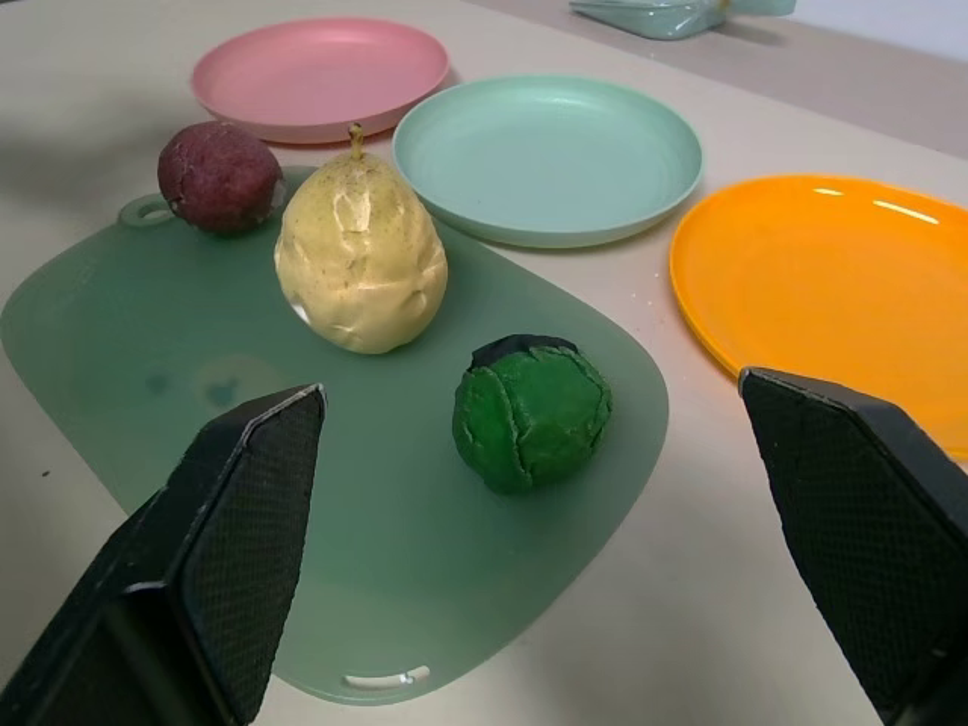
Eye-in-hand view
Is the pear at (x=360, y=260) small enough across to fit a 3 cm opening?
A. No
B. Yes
A.

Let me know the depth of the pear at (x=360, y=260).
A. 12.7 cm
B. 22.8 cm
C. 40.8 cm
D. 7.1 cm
B.

